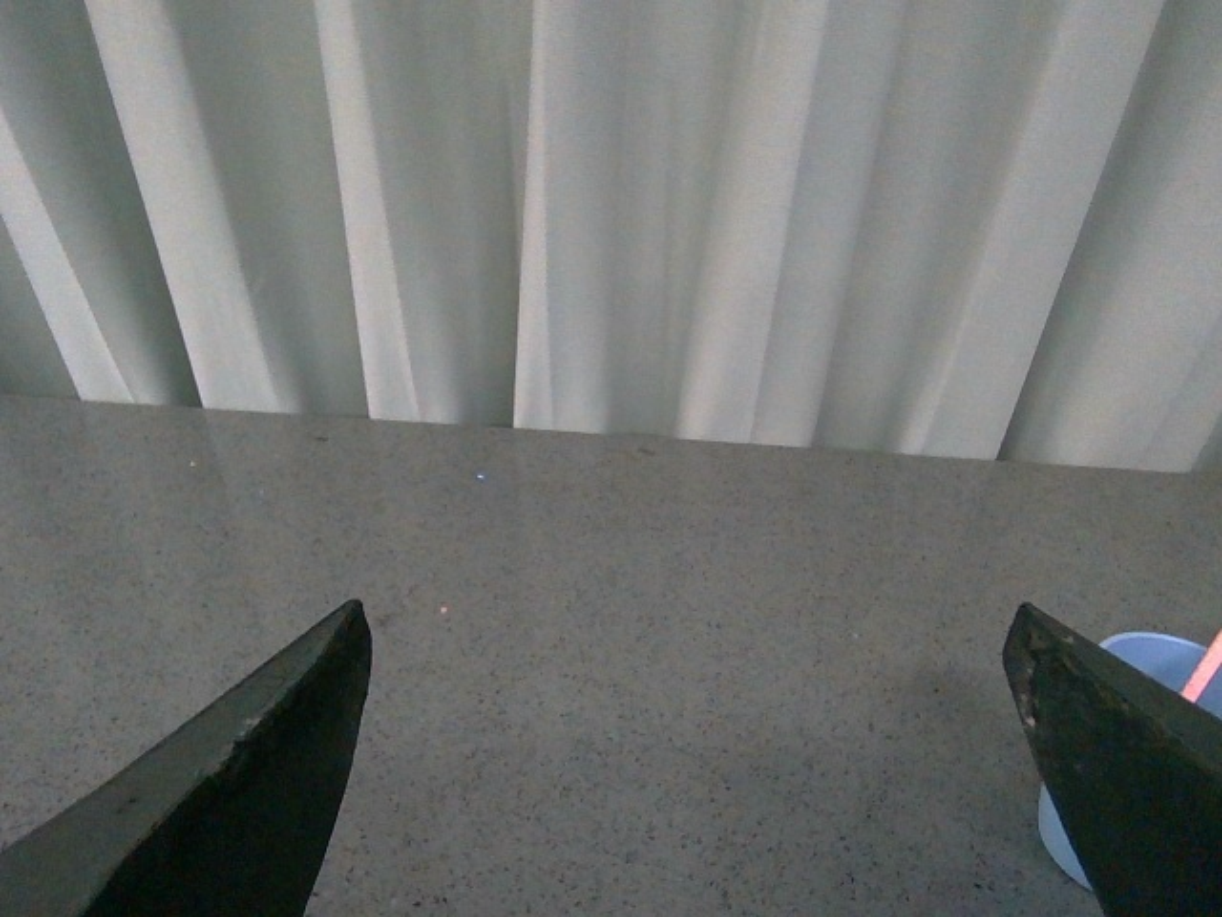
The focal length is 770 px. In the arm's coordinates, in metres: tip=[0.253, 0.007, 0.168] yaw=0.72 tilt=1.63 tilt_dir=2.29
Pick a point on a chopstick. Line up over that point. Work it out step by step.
Chopstick: pixel (1203, 669)
Going straight down, the gripper lands: below the image
Gap right in the image ≈ 0.228 m
Gap up in the image ≈ 0.147 m
Image right, in the arm's axes = (cos(yaw), sin(yaw)) = (cos(0.72), sin(0.72)) = (0.752, 0.659)
Image up, in the arm's axes = (-sin(yaw), cos(yaw)) = (-0.659, 0.752)
Move = gap right × image right + gap up × image up = 0.228 × (0.752, 0.659) + 0.147 × (-0.659, 0.752) = (0.075, 0.261) m
New position = tip + move = (0.253, 0.007) + (0.075, 0.261) = (0.328, 0.268) m
Distance to move = √(0.075² + 0.261²) = 0.272 m
Lined up already (within 0.02 m)? 0.272 ≥ 0.02, so no
